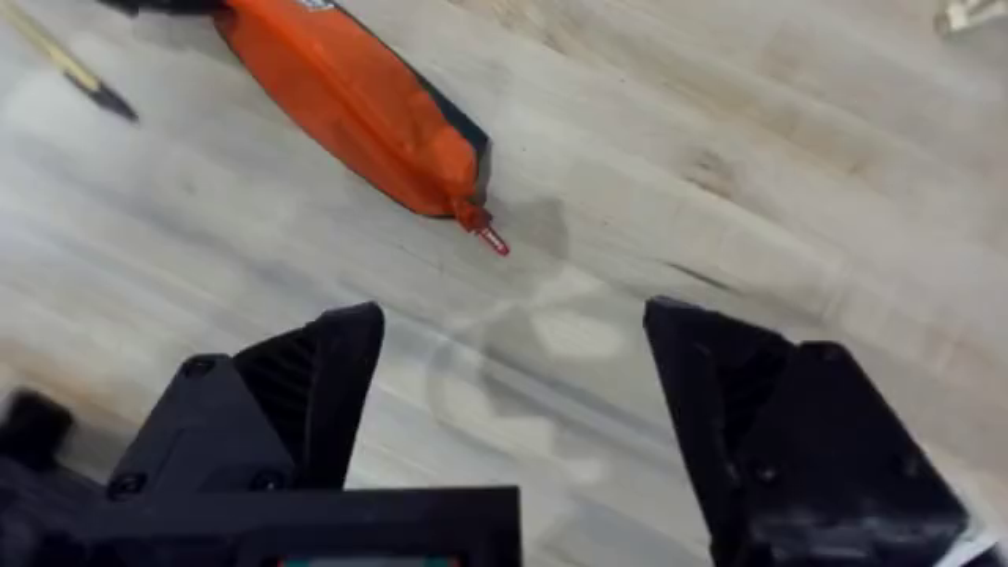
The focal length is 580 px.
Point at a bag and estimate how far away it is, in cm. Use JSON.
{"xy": [355, 103], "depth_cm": 34.1}
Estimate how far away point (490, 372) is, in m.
0.429
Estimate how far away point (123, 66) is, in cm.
44.4
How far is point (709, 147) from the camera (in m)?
0.417
